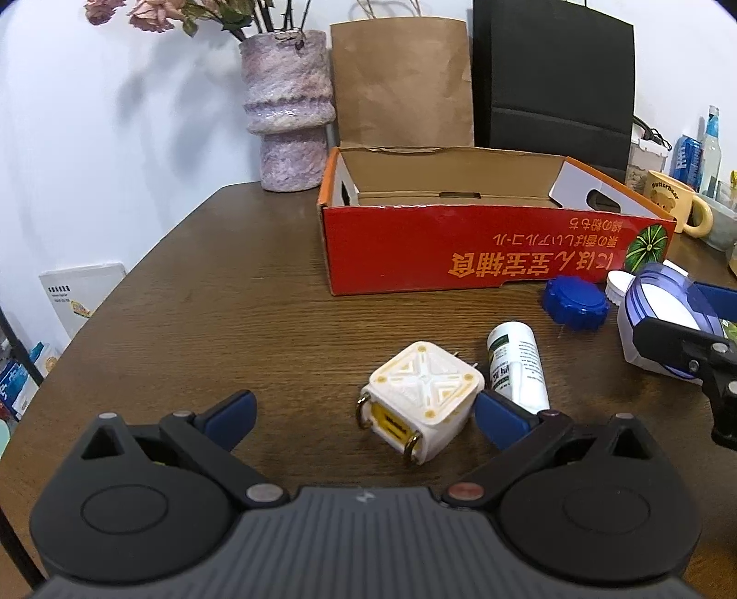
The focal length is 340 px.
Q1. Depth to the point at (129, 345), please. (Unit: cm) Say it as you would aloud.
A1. Twenty-two centimetres

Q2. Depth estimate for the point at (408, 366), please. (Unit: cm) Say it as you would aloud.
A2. Sixteen centimetres

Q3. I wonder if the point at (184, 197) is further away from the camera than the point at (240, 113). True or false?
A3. True

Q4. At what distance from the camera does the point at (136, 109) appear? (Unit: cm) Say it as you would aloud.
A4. Forty-eight centimetres

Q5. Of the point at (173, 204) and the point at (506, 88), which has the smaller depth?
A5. The point at (506, 88)

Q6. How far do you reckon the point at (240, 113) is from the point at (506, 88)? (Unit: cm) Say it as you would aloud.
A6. Forty-four centimetres

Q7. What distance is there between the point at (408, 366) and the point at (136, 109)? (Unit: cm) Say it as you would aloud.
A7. Seventy-two centimetres

